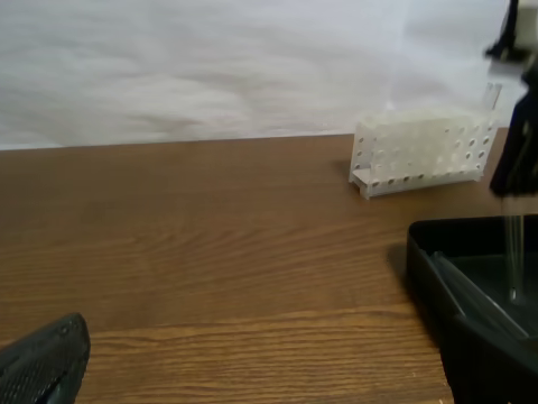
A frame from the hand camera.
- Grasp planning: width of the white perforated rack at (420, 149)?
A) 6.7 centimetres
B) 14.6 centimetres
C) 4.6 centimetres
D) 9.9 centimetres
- D
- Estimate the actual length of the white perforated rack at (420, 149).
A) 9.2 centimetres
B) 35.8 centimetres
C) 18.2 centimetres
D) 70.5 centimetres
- C
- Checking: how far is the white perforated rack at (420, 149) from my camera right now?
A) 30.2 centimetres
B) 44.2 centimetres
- B
